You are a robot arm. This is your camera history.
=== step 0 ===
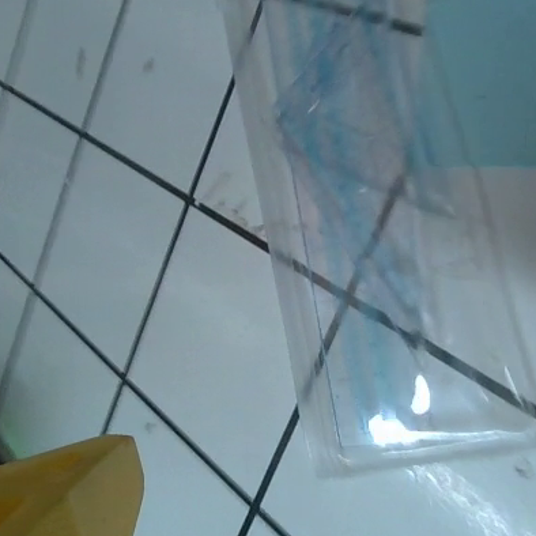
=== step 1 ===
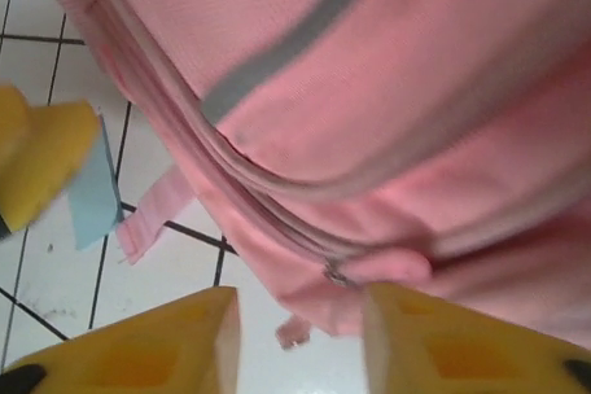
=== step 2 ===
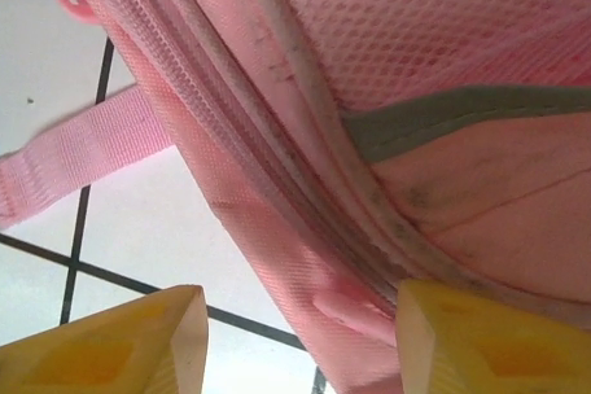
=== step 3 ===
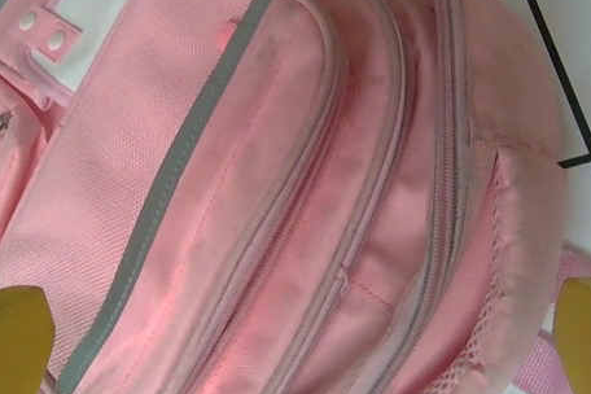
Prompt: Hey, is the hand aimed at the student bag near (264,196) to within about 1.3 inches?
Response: nope

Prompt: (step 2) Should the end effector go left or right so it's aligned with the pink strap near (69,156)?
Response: left

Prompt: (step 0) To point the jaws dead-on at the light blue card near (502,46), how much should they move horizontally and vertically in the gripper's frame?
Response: 2.2 inches to the right, 2.2 inches up

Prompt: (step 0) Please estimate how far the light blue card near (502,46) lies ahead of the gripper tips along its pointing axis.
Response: approximately 5.0 inches

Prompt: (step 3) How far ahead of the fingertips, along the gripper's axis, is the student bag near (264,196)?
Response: approximately 4.0 inches

